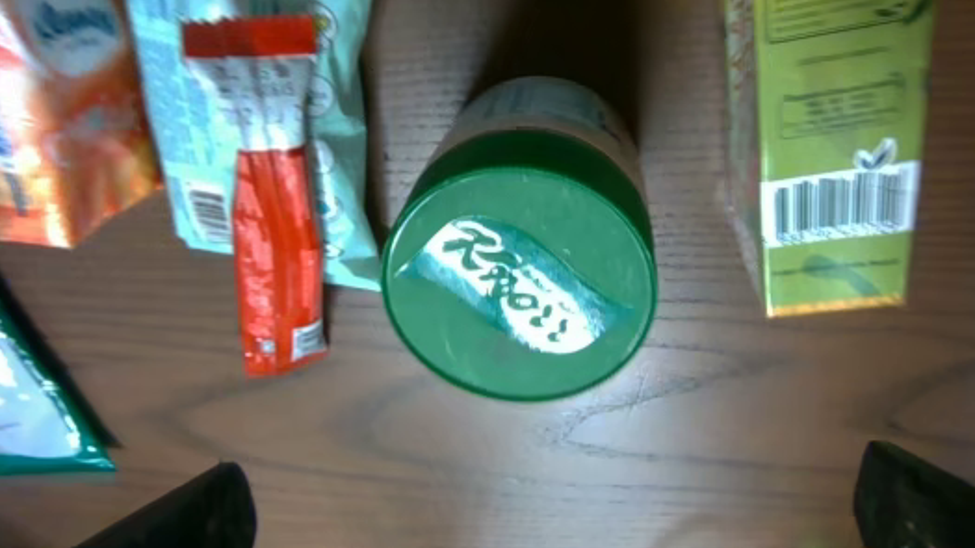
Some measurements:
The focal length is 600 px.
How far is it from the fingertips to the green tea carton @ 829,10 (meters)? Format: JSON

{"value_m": 0.120}

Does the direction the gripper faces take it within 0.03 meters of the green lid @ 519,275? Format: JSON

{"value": true}

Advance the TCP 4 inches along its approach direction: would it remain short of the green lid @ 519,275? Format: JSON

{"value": false}

